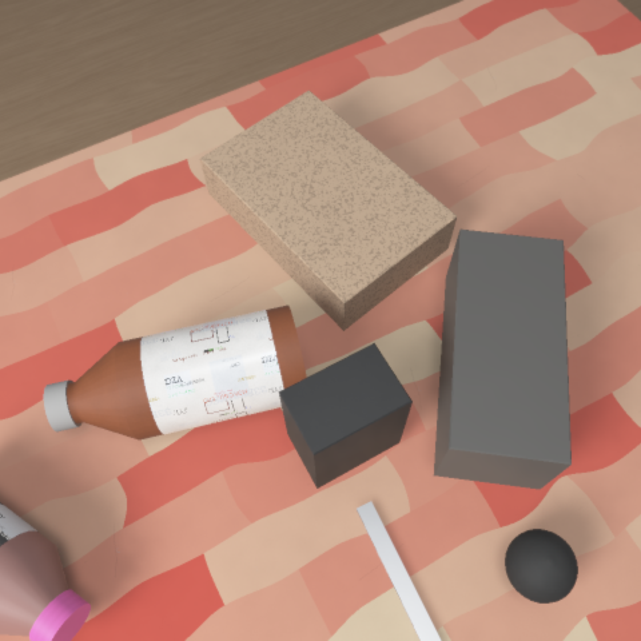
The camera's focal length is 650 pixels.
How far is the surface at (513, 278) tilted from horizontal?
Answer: 0°
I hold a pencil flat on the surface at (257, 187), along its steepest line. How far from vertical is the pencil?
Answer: 90°
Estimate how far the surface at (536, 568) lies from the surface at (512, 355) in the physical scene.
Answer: 118 millimetres
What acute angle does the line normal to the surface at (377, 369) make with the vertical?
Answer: 0°
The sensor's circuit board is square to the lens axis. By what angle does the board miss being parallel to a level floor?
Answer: 27°
